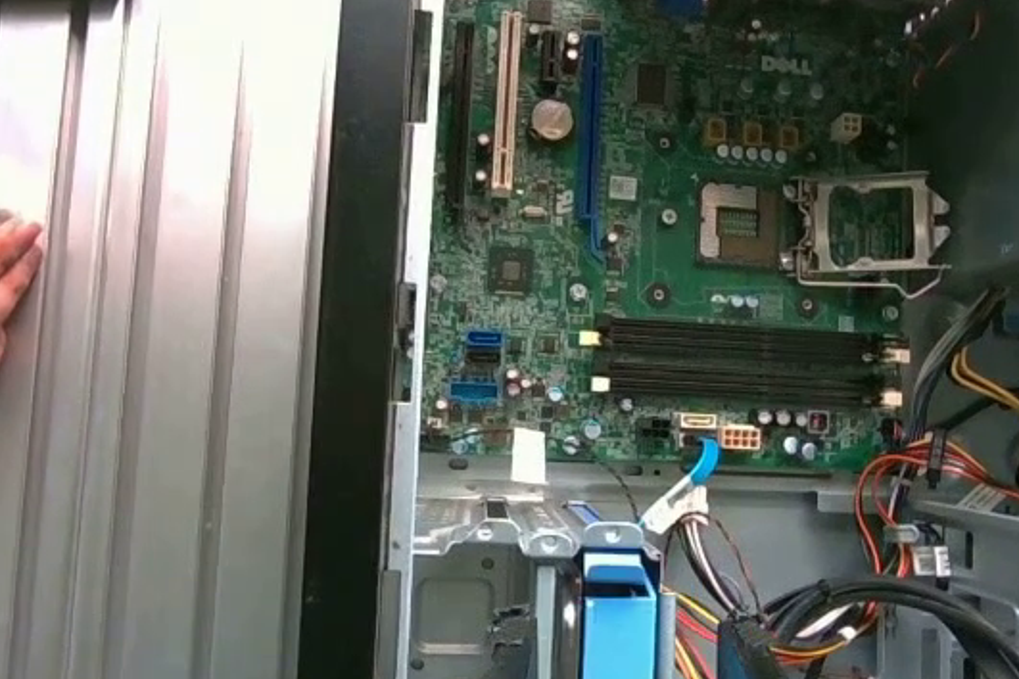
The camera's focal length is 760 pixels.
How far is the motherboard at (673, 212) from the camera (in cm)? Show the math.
Real span ≈ 22.3 cm
Opposite edges: (658, 460), (686, 20)
Apparent span = √((686 − 658)² + (460 − 20)²) = 441 px
Distance = focal length × real span / apparent span = 760 × 22.3 / 441 = 38.4 cm
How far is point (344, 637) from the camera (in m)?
0.20
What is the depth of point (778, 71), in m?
0.39
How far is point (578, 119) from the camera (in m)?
0.38
